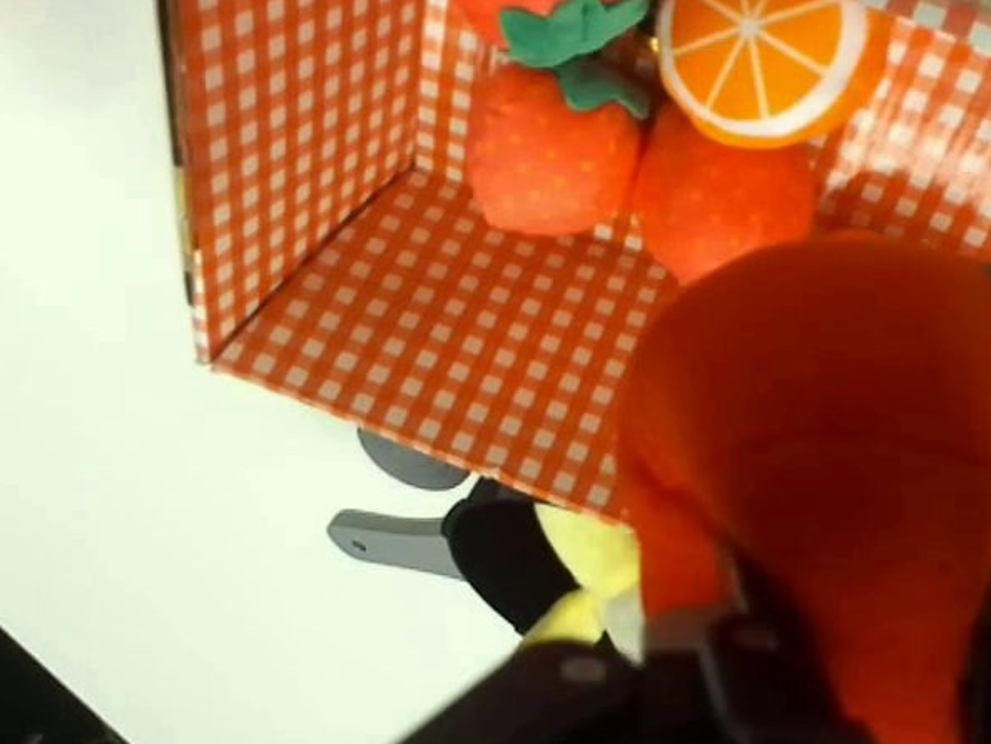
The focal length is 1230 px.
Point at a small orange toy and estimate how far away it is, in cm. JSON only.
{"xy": [559, 119], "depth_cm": 33.0}
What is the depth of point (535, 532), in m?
0.429
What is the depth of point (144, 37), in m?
0.424
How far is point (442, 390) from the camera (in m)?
0.371
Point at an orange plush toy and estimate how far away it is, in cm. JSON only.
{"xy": [833, 403], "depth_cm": 15.4}
